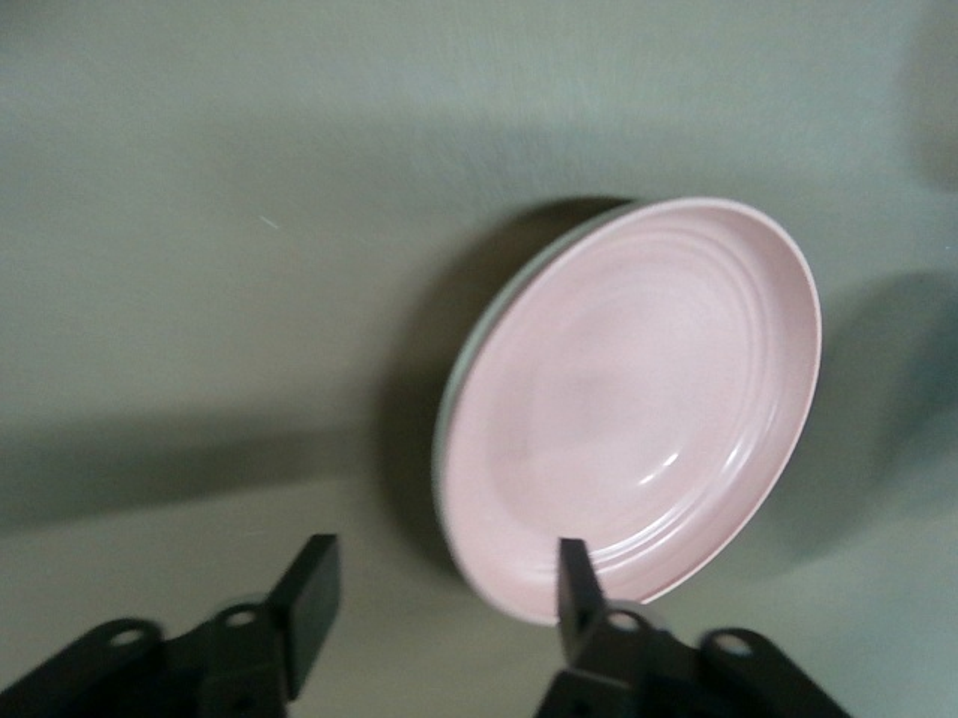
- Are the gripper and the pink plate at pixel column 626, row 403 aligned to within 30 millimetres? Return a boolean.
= False
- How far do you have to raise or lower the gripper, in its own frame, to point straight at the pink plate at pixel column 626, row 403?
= Up: 37 millimetres
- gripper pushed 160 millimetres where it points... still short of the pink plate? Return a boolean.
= False
